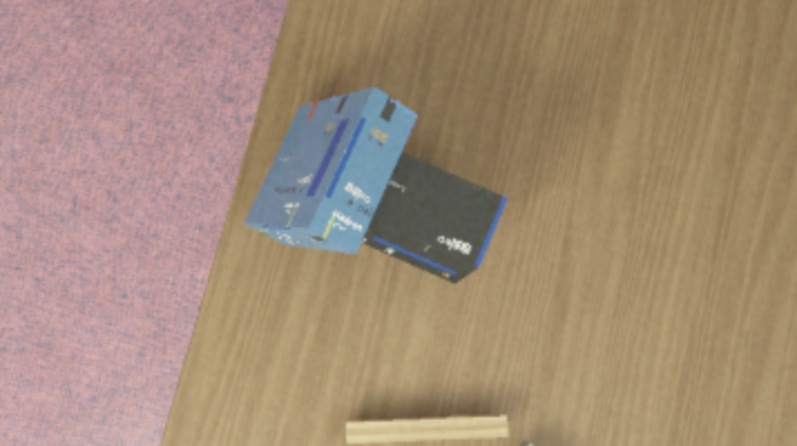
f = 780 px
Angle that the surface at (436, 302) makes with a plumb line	90 degrees
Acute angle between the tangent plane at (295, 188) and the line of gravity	28 degrees
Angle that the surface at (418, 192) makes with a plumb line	90 degrees
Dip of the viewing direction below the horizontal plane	78 degrees
